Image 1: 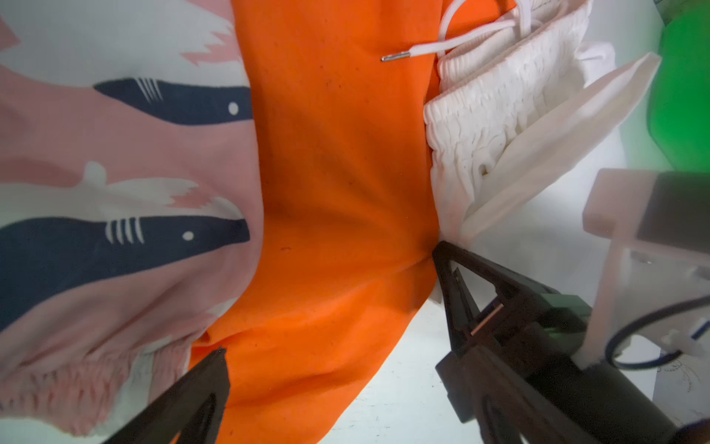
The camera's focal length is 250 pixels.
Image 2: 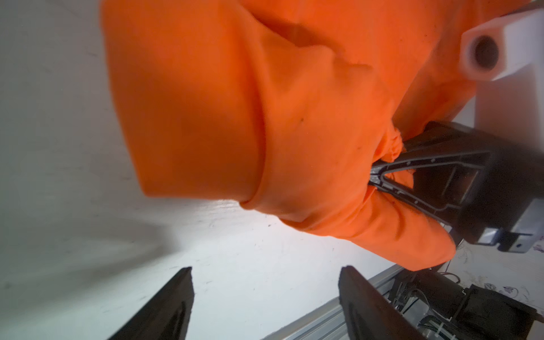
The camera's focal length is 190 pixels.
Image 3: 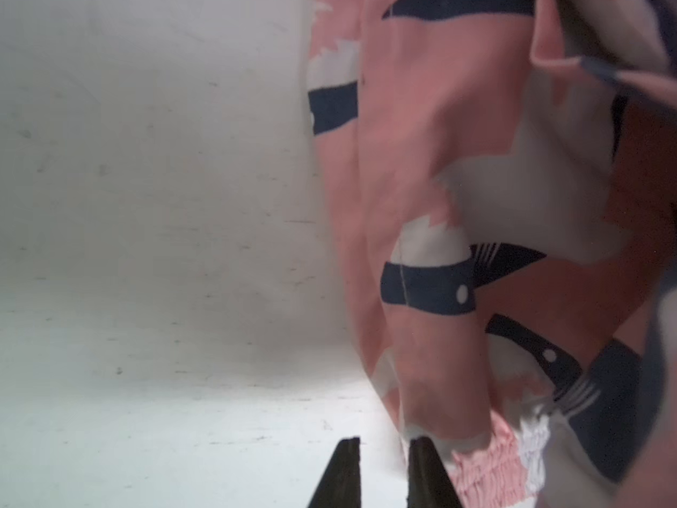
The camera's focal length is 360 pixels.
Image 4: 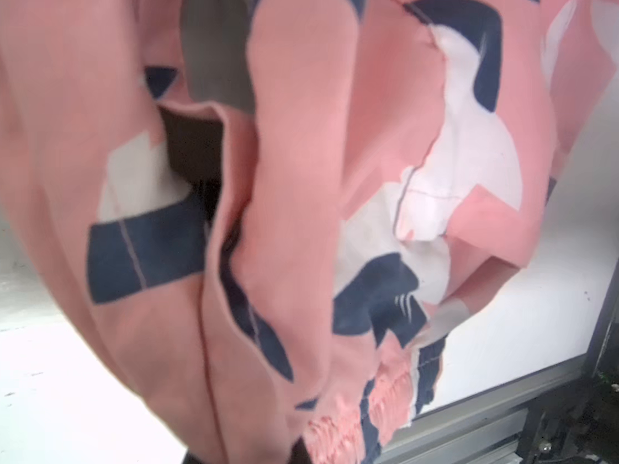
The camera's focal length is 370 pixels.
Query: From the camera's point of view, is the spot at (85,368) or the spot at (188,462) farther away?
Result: The spot at (85,368)
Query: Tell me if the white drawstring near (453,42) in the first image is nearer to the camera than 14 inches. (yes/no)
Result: Yes
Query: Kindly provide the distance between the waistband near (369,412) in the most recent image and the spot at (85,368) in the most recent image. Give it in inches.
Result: About 4.2 inches
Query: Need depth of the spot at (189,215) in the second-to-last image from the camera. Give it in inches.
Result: About 4.7 inches
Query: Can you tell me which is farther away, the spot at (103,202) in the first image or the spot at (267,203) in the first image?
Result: The spot at (267,203) in the first image
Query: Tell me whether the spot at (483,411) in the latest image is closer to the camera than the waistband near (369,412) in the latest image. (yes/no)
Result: No
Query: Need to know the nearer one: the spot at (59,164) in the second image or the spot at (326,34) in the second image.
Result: The spot at (59,164) in the second image
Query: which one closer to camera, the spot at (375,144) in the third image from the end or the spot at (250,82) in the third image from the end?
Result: The spot at (250,82) in the third image from the end
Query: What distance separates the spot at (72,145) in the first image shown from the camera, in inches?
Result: About 4.0 inches
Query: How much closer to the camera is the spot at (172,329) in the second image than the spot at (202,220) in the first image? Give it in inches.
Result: 1.6 inches
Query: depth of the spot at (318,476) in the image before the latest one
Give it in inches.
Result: About 5.5 inches
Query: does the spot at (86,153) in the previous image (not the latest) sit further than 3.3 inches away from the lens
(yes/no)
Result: Yes
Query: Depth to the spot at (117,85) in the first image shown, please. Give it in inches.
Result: About 4.2 inches
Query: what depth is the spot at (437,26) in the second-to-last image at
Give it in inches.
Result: About 3.7 inches
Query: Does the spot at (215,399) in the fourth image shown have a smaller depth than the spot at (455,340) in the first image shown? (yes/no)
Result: Yes
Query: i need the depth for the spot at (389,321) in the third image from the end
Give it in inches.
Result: About 2.4 inches
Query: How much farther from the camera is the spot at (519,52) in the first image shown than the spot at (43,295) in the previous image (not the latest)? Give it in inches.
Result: 1.7 inches
